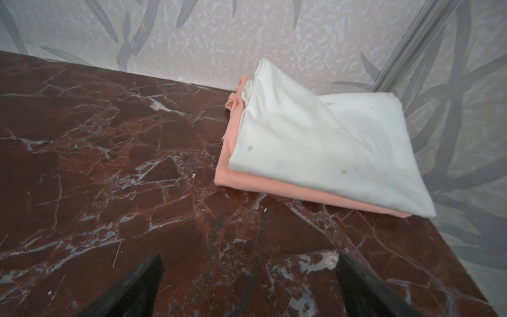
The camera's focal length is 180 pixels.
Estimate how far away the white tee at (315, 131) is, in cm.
27.1
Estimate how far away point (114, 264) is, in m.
0.159
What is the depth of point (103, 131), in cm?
26.1
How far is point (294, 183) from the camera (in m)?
0.213
